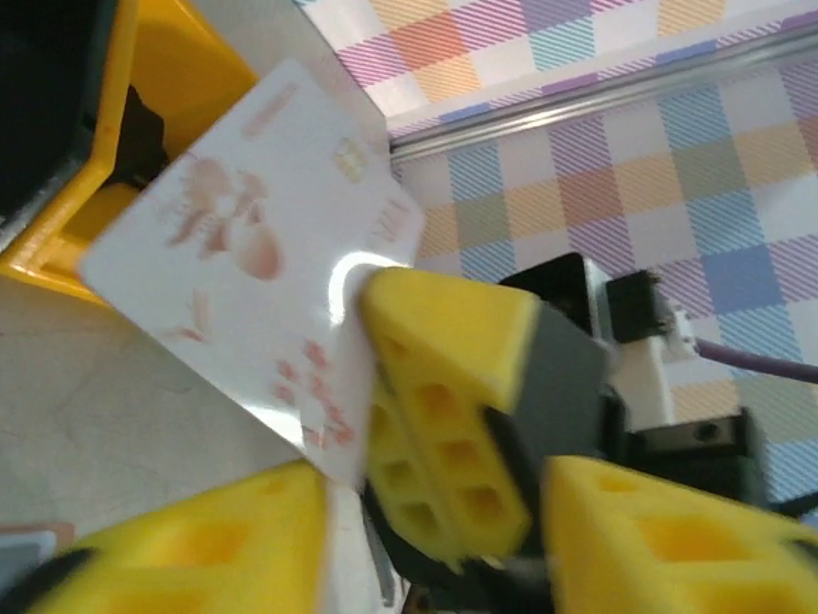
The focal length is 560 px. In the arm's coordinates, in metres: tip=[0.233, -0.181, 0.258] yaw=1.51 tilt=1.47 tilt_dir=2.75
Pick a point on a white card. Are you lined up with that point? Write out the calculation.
White card: at (258, 260)
Going straight down, the gripper lands: left of the image
Gap right in the image: about -0.030 m (measured parallel to the ground, though from here the point appears right of the landing spot)
Gap up in the image: about 0.032 m
Image right, in the arm's axes = (cos(yaw), sin(yaw)) = (cos(1.51), sin(1.51)) = (0.061, 0.998)
Image up, in the arm's axes = (-sin(yaw), cos(yaw)) = (-0.998, 0.061)
Move = gap right * image right + gap up * image up = -0.030 * (0.061, 0.998) + 0.032 * (-0.998, 0.061) = (-0.034, -0.028) m
Goal = tip + move = (0.233, -0.181) + (-0.034, -0.028) = (0.199, -0.209) m
Length of the move = sqrt((-0.034)^2 + (-0.028)^2) = 0.044 m
Lined up (within 0.02 m)? 0.044 >= 0.02, so no
